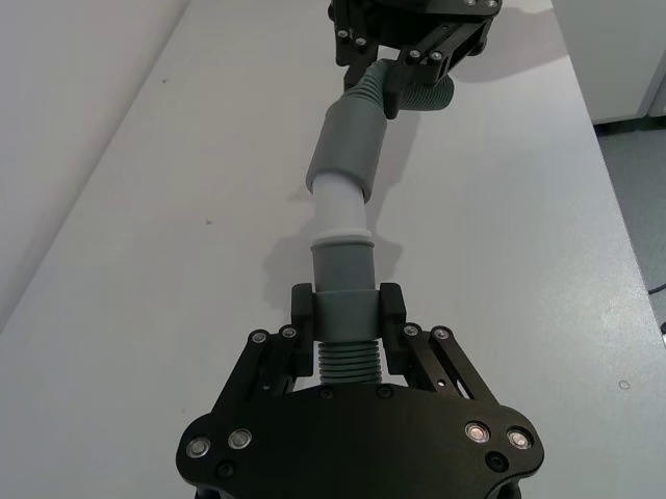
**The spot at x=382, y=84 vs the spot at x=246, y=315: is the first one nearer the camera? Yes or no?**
yes

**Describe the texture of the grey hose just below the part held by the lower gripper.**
It has closely spaced ridges running around it, giving it a corrugated look.

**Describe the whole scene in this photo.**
Two black robotic grippers, one at the bottom and one at the top, hold opposite ends of a grey and white tube-like assembly. It lies over a plain, pale tabletop, with a white wall on the left and a grey floor visible on the right.

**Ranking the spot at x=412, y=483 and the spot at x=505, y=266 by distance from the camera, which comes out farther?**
spot at x=505, y=266

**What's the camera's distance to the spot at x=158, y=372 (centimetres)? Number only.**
30.1

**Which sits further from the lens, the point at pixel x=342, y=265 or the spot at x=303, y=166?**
spot at x=303, y=166

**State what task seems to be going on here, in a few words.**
Joining or separating hose fittings

